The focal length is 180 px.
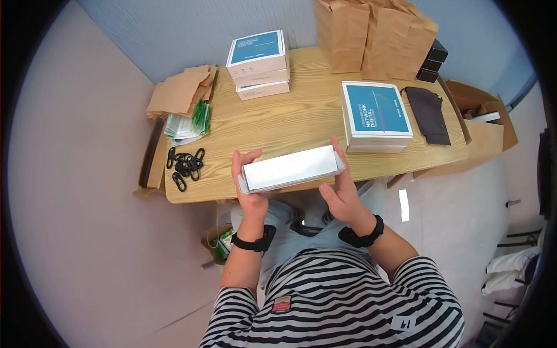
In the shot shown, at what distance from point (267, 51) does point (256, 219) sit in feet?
1.510

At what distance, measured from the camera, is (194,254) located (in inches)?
34.80

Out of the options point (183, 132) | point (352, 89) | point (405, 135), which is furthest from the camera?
point (183, 132)

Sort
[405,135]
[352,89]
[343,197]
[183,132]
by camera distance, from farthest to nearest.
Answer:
[183,132] > [352,89] > [405,135] > [343,197]

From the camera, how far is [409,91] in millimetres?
468

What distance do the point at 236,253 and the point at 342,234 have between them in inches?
10.09

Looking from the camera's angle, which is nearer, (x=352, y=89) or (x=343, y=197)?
(x=343, y=197)

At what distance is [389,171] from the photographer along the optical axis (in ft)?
1.502

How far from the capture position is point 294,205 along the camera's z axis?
1.158m

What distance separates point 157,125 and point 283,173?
66.7cm

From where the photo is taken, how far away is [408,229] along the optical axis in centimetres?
108.5

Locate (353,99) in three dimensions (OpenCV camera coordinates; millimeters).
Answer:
(186, -192, 404)

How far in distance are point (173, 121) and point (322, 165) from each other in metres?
0.562

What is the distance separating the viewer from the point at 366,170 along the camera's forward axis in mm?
470

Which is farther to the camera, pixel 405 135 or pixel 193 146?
pixel 193 146

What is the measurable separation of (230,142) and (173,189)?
0.260 m

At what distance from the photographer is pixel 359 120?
38.7cm

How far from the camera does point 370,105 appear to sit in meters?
0.393

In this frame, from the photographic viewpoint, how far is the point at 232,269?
36.4 cm

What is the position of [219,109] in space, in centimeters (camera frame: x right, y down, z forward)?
(-22.3, -23.6, 59.3)

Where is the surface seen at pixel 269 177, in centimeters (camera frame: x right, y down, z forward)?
(-2.1, 0.6, 32.1)

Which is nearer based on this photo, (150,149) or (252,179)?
(252,179)

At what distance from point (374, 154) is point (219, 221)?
3.869ft
